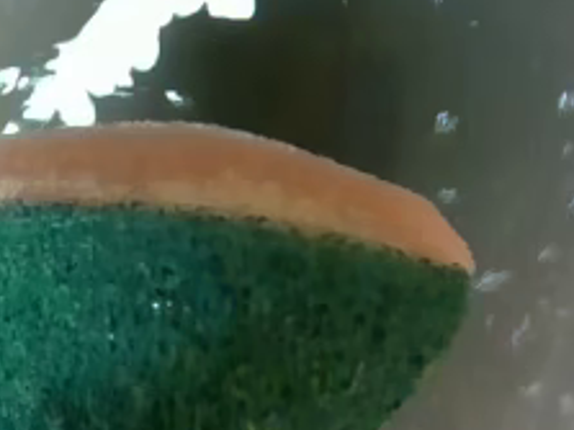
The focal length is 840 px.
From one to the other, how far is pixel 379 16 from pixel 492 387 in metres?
0.09

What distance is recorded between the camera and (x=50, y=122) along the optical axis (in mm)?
175

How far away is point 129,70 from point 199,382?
0.12 metres

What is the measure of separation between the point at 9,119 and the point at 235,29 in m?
0.05

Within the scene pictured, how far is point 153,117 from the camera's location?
0.18m

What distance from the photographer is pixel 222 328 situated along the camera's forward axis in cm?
6.8

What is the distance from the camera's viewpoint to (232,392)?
2.74 inches

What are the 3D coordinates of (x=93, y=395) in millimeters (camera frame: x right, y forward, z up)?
(-17, 69, -15)

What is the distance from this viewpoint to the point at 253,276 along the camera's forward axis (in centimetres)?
6.8

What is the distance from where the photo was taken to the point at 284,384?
0.233ft

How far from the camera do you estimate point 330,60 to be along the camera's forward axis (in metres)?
0.17

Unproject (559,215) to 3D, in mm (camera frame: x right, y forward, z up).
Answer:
(55, 184, 0)

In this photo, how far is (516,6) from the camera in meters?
0.17

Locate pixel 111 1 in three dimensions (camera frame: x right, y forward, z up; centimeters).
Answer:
(-3.6, 16.8, 4.4)

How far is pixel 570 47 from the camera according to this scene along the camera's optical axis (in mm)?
174

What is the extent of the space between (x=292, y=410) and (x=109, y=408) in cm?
1.6
